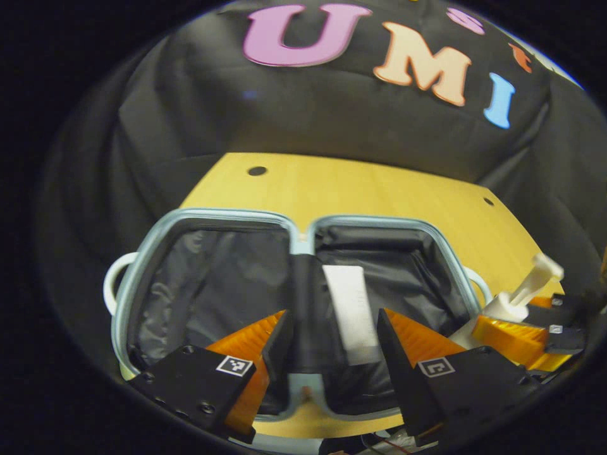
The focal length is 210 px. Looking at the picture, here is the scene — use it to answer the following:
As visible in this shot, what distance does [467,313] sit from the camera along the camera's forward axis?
18.1cm

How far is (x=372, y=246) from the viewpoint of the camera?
0.312 metres

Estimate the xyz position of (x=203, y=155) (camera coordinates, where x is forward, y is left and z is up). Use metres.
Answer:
(0.574, 0.338, 0.264)

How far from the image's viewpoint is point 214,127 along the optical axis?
50.0 centimetres

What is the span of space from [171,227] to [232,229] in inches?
4.21

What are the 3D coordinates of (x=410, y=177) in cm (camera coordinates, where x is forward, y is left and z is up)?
(57.2, -34.1, 18.8)

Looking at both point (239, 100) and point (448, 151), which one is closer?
point (239, 100)

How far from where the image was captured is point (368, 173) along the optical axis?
556 millimetres

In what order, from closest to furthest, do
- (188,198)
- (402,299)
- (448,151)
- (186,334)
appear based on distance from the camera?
(186,334)
(402,299)
(188,198)
(448,151)

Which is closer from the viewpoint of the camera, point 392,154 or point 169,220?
point 169,220

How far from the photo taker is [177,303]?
0.664 feet

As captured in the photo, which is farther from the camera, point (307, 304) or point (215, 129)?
point (215, 129)

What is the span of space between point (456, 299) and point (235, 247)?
1.073 ft

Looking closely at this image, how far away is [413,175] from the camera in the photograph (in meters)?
0.584

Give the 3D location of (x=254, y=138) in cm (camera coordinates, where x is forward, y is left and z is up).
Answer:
(54.6, 15.8, 30.3)

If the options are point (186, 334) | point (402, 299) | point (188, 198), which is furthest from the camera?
point (188, 198)

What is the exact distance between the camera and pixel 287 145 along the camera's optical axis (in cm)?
57.2

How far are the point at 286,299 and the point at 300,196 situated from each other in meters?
0.290

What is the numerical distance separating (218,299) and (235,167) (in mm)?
434

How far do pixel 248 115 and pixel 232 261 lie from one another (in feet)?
1.535

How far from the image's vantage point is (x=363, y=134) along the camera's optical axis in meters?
0.531

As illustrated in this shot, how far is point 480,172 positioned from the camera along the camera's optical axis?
1.871ft

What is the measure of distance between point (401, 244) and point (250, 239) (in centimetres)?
24.1
